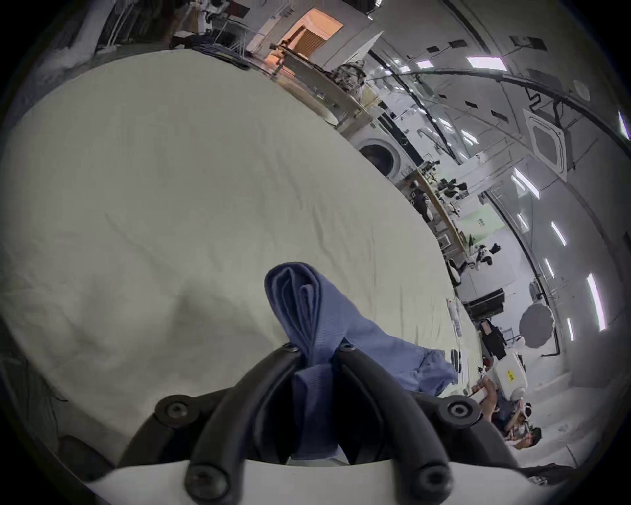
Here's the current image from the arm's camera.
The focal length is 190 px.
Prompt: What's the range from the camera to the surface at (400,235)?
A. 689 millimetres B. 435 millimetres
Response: A

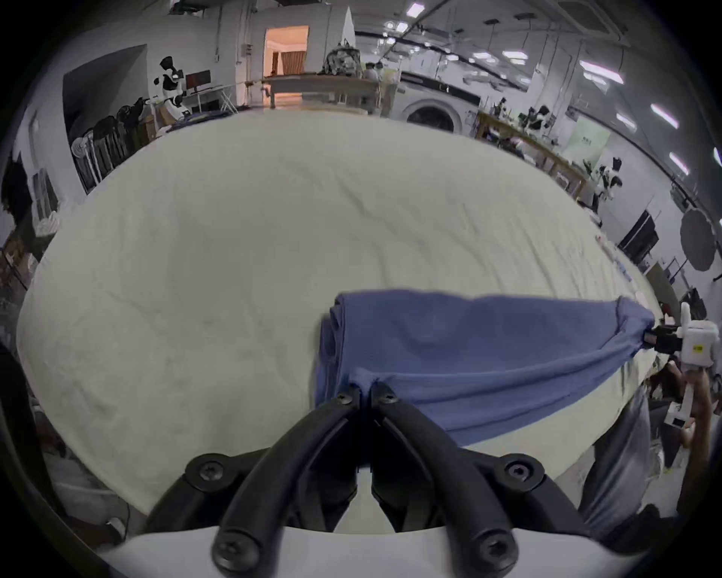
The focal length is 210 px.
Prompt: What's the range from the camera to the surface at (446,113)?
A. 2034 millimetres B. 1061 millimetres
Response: B

